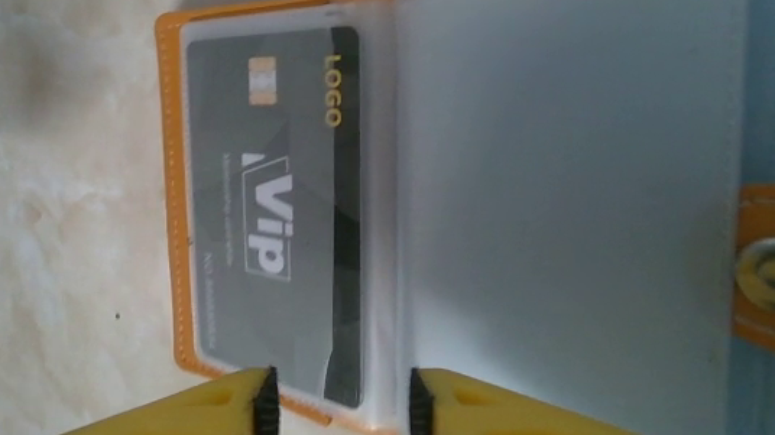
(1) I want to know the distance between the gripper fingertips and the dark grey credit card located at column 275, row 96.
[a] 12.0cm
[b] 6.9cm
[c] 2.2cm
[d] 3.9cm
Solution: b
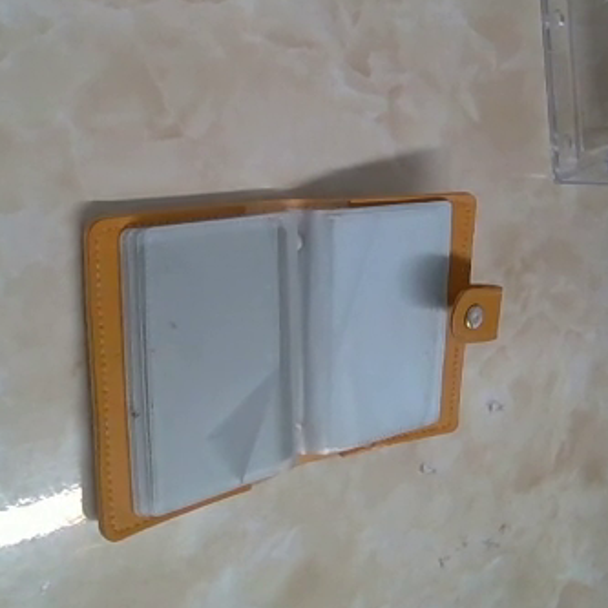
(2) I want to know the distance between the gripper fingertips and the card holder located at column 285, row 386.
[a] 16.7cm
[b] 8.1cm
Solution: a
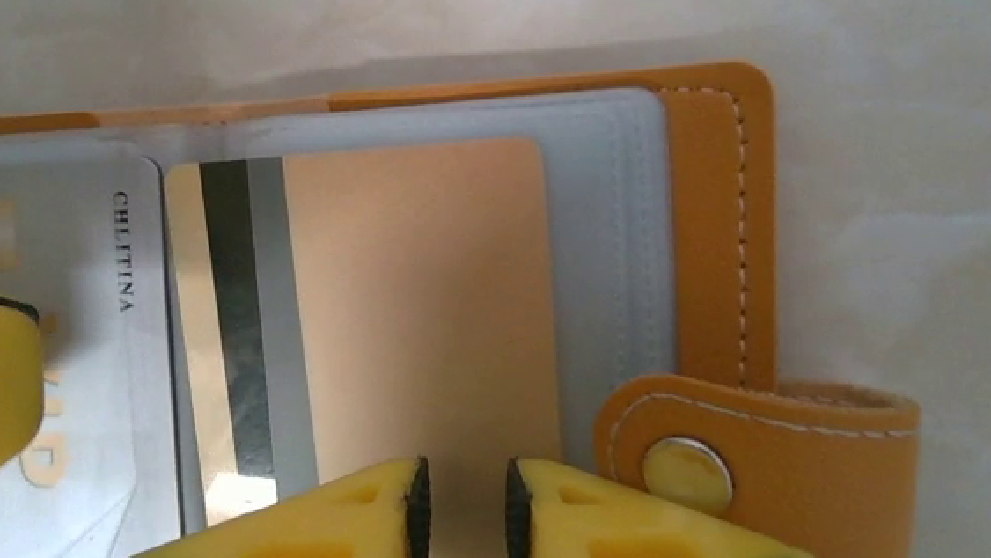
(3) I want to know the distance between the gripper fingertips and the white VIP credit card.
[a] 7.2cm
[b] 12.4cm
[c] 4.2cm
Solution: a
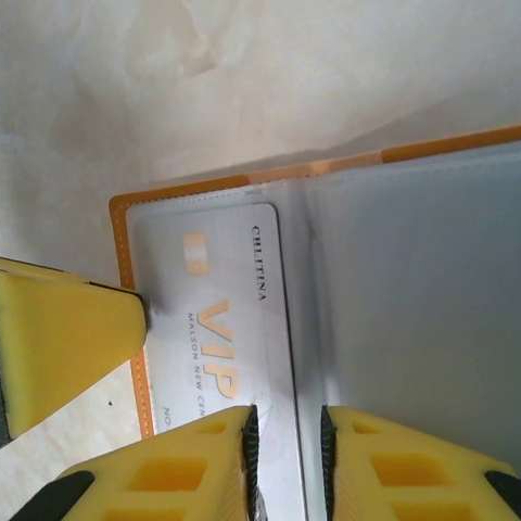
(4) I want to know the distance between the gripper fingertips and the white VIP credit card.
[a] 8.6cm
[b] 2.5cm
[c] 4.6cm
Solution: c
